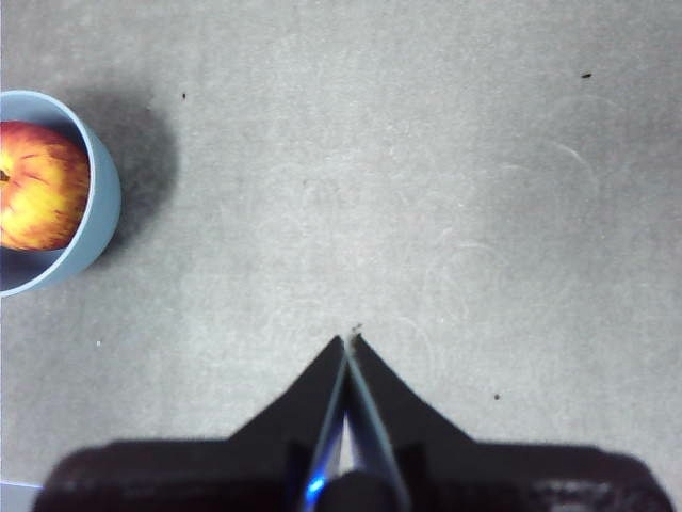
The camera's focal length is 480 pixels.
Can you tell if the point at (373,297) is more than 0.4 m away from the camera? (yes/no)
no
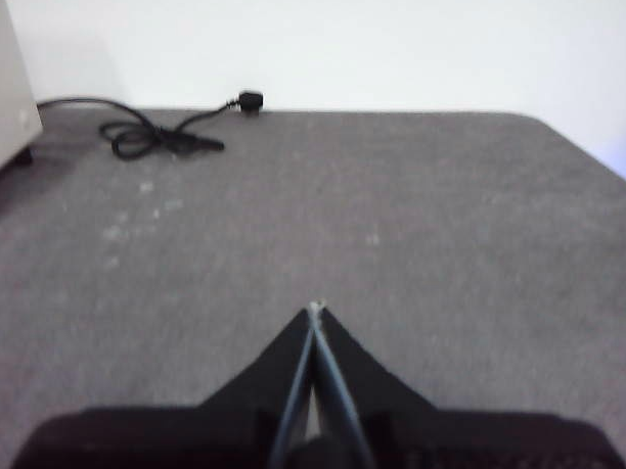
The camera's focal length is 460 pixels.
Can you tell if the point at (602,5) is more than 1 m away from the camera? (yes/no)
no
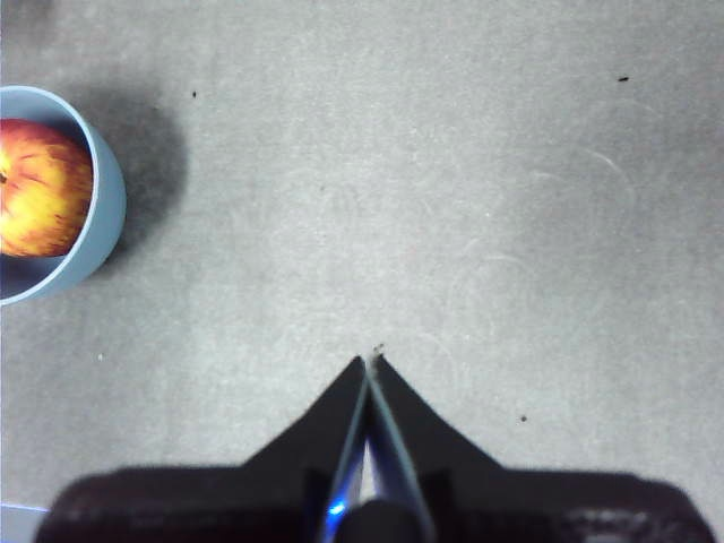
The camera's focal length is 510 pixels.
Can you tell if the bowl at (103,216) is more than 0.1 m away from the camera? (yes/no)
yes
